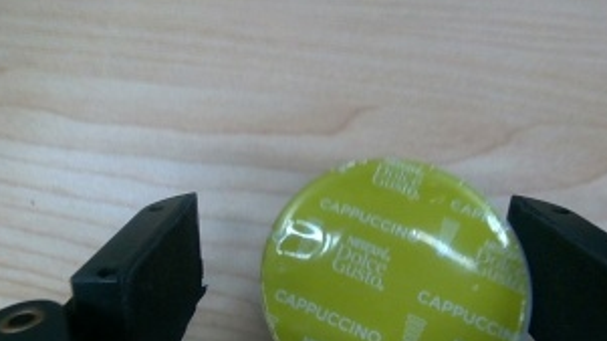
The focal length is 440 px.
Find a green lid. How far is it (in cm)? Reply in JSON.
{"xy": [396, 277], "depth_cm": 8.8}
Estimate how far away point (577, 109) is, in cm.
14.6
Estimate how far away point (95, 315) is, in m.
0.06
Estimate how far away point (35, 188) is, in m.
0.14
